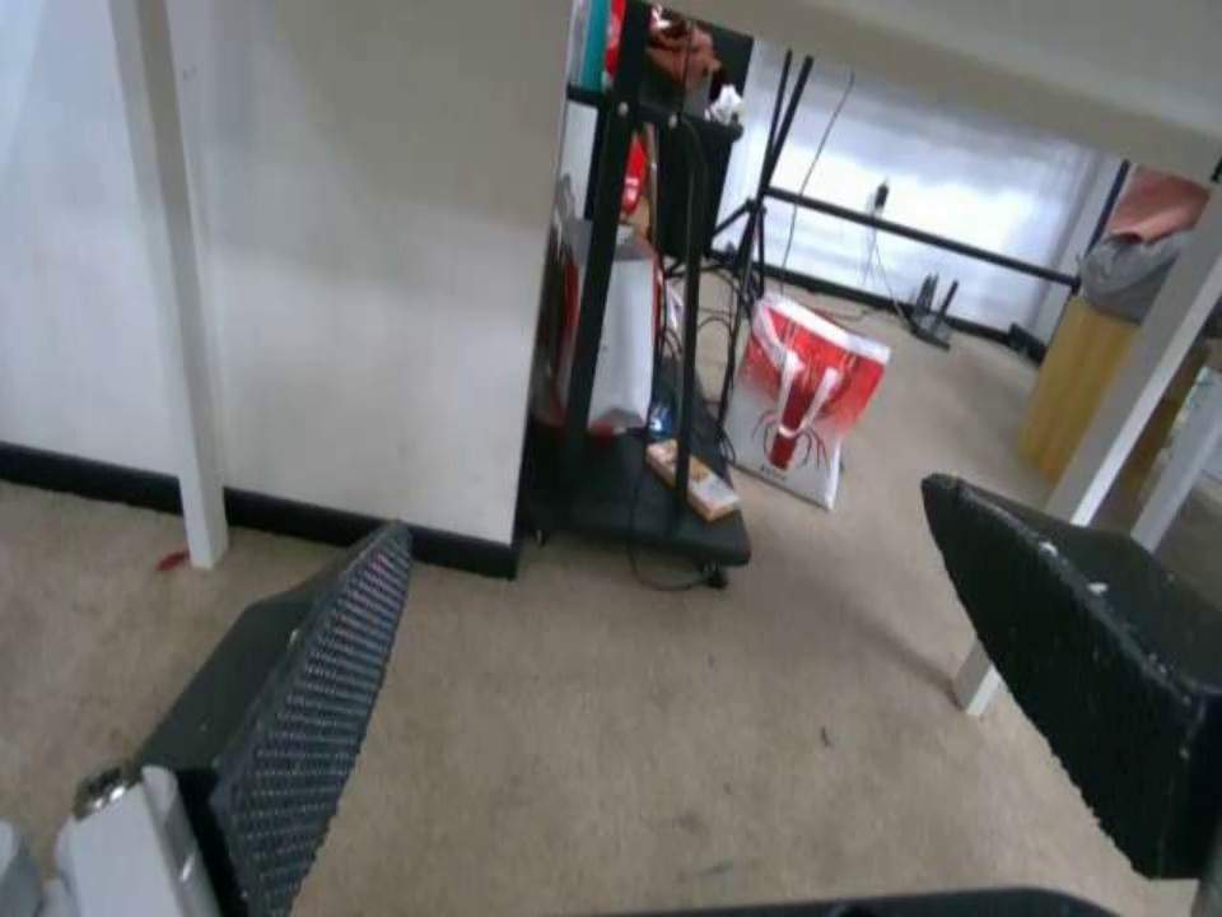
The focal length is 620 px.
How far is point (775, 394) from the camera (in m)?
1.332
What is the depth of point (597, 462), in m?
1.154
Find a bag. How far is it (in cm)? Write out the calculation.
Position in the image: (808, 377)
Endpoints: (736, 376), (854, 421)
Apparent span = √((854 - 736)² + (421 - 376)²) = 126 px
True span ≈ 25.6 cm
Distance = focal length × true span / apparent span = 620 × 25.6 / 126 = 126.0 cm
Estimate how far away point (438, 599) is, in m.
0.920
